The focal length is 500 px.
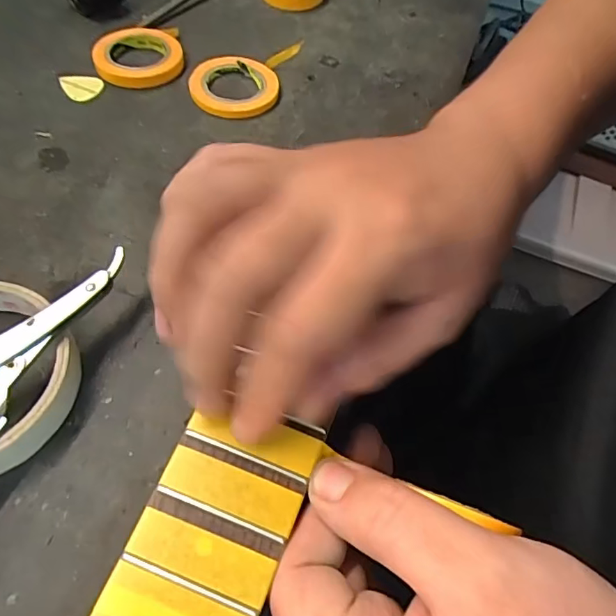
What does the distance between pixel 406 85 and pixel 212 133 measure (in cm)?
14.6

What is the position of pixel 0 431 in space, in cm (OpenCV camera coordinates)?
(-11.6, 4.7, 18.9)

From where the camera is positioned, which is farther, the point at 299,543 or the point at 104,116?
the point at 104,116

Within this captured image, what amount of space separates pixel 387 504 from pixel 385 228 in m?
0.089

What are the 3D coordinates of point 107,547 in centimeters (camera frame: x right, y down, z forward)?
(-7.5, 9.0, 18.8)

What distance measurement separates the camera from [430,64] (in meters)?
0.374

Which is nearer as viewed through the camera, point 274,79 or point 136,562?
point 136,562

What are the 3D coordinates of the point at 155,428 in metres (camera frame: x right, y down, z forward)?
(-0.066, 0.052, 0.215)

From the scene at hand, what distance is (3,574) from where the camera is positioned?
18.0cm

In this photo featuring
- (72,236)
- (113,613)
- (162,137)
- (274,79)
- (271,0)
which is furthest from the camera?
(271,0)

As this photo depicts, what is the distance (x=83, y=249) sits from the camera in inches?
10.24

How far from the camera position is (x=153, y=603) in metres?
0.157

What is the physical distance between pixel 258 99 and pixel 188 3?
5.18 inches

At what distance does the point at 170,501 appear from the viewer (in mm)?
173

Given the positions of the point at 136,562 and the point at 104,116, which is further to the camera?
the point at 104,116

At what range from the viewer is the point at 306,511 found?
0.587ft

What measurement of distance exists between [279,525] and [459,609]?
0.063m

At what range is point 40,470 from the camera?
0.659 feet

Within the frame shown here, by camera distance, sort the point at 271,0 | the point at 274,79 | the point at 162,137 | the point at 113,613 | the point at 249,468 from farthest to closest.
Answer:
the point at 271,0 → the point at 274,79 → the point at 162,137 → the point at 249,468 → the point at 113,613

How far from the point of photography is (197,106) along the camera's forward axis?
0.328 meters

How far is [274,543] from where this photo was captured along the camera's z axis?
0.557 feet

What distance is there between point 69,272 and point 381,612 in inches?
8.11

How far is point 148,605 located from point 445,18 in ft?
1.490
